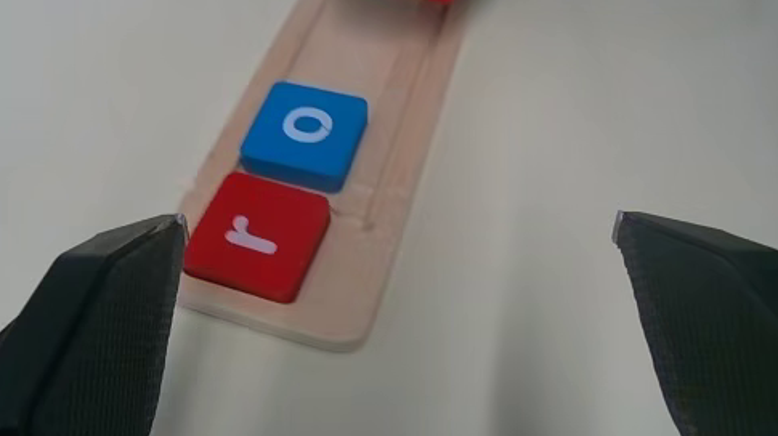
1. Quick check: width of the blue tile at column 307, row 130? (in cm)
Roughly 3.2 centimeters.
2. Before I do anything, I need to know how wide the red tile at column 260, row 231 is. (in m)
Roughly 0.033 meters.
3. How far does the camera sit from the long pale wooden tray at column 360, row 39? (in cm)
Roughly 22.5 centimeters.
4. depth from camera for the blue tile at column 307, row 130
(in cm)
Roughly 19.0 centimeters.
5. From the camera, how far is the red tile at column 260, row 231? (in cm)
Roughly 17.2 centimeters.
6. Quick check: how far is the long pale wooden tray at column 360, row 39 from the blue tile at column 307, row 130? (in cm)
Roughly 5.2 centimeters.
